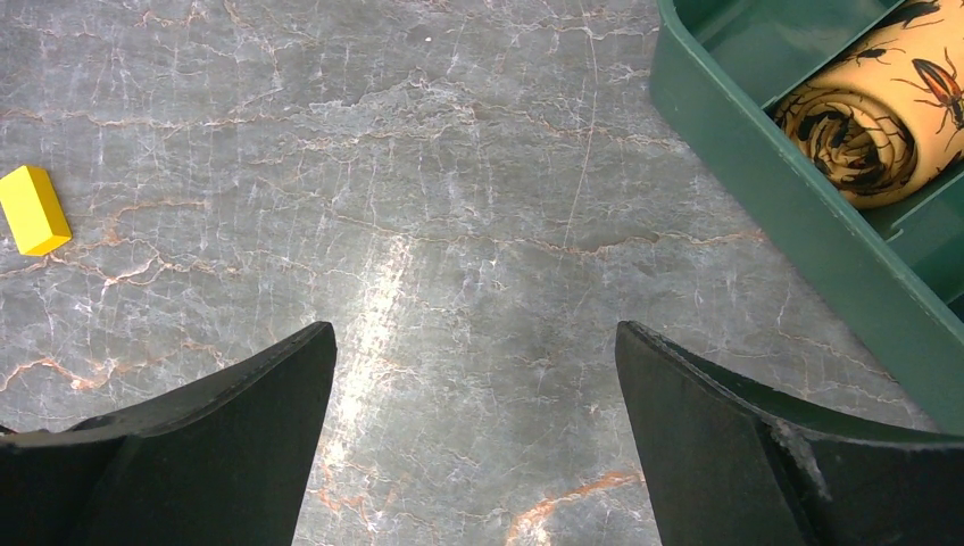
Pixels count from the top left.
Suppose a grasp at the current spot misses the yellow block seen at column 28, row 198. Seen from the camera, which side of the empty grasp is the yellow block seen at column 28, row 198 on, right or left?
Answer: Left
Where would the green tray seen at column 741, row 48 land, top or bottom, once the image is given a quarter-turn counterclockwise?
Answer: Top
